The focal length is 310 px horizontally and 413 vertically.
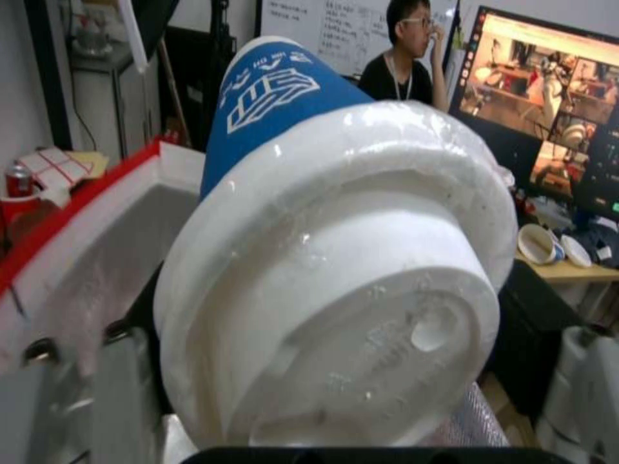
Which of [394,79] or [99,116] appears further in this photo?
[394,79]

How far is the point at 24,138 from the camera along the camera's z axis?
0.971m

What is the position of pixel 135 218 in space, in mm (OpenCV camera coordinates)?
(-150, -10, 267)

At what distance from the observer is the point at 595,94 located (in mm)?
961

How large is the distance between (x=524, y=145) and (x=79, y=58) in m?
1.842

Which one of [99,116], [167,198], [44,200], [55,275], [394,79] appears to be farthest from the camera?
[394,79]

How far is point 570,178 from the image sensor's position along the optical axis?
1054mm

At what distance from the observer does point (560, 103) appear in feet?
3.272

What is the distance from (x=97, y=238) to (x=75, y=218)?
1.7 cm

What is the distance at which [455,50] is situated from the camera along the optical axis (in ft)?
8.431

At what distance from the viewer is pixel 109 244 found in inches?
9.48

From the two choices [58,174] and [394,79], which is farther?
[394,79]

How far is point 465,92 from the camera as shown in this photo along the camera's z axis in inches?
42.34

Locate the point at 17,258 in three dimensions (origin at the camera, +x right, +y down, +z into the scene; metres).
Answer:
(-0.176, 0.011, 0.187)

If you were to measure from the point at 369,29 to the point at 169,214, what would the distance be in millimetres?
2455

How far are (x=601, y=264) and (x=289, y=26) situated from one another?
2.046 metres

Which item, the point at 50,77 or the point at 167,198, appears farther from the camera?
the point at 50,77

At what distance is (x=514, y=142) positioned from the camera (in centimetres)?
107.6

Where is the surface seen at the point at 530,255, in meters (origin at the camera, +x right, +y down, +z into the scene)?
(0.682, 0.048, 0.968)

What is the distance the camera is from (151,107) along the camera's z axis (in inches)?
84.58

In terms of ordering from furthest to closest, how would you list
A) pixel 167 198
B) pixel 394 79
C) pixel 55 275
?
pixel 394 79
pixel 167 198
pixel 55 275

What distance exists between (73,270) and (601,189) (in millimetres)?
1396

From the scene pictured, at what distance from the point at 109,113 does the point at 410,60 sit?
60.48 inches
